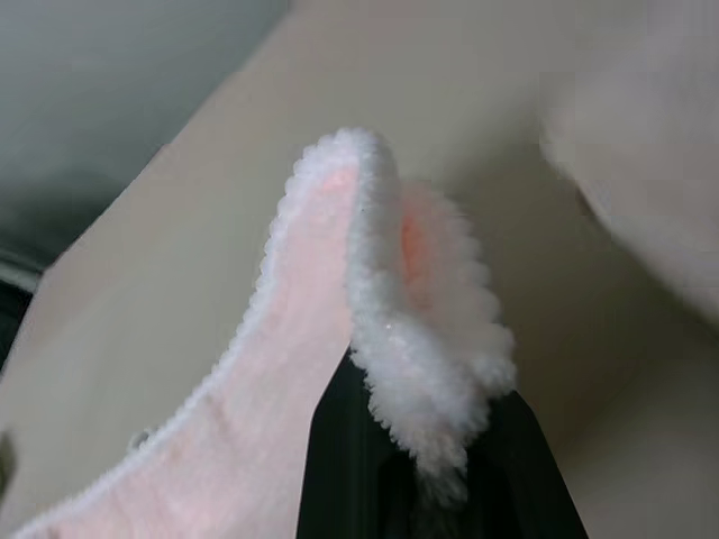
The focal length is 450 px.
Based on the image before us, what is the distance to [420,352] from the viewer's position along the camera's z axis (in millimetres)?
64

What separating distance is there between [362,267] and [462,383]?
0.025m

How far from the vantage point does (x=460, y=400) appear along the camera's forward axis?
0.197 feet

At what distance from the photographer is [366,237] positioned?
0.079 metres

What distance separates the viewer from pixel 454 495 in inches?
2.28

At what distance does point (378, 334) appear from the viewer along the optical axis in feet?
0.217

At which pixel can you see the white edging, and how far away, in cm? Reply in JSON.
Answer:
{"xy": [421, 364], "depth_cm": 6.3}

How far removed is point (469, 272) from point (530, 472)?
0.036 m

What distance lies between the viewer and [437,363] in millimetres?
63

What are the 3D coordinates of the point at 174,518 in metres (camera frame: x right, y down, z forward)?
(-0.070, 0.098, 0.172)

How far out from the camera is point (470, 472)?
0.058 m

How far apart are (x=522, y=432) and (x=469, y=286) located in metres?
0.027

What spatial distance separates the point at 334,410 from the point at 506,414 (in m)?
0.024

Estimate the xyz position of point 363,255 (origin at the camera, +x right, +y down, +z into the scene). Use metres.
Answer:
(0.002, -0.002, 0.076)

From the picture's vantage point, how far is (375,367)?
0.211 ft
